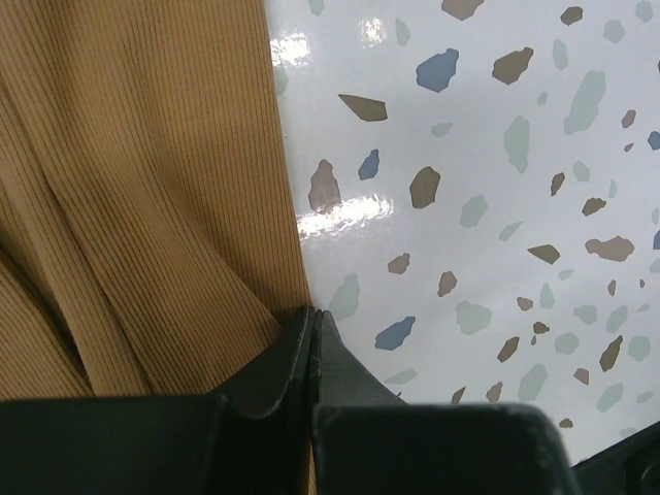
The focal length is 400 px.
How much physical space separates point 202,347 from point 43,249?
0.180 feet

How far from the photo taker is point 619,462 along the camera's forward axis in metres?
0.232

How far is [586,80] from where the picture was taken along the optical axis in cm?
16.4

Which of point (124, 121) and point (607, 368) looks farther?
point (607, 368)

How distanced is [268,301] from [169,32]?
0.286 ft

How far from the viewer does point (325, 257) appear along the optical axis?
15.0cm

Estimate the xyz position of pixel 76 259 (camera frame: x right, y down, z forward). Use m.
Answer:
(-0.077, 0.003, 0.117)

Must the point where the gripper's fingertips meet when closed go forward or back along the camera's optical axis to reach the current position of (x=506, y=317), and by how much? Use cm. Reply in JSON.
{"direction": "forward", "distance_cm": 3.4}

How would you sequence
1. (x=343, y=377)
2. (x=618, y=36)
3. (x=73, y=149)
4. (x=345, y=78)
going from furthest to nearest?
(x=618, y=36) > (x=345, y=78) > (x=73, y=149) > (x=343, y=377)

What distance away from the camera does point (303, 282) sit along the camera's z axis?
0.467 ft

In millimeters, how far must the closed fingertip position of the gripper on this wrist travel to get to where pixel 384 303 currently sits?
31

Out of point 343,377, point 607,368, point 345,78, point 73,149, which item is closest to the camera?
point 343,377

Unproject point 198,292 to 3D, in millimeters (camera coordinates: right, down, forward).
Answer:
(-45, 13, 130)

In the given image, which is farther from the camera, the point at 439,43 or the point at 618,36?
the point at 618,36

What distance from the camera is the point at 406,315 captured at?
16.7cm

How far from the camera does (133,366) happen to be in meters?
0.129

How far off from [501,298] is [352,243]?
77 millimetres

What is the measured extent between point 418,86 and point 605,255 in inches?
4.98

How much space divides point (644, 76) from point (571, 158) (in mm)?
47

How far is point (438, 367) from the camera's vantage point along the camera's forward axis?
179mm

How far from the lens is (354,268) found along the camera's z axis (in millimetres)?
154

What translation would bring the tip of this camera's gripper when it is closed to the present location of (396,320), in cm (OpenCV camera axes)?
(3.3, 0.4, 1.8)

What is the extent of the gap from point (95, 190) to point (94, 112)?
0.021m

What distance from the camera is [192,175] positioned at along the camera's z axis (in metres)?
0.123

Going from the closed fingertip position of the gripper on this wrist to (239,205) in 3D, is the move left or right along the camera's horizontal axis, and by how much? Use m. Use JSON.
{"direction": "left", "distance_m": 0.023}

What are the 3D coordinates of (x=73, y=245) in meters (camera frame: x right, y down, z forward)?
(-0.077, -0.001, 0.117)
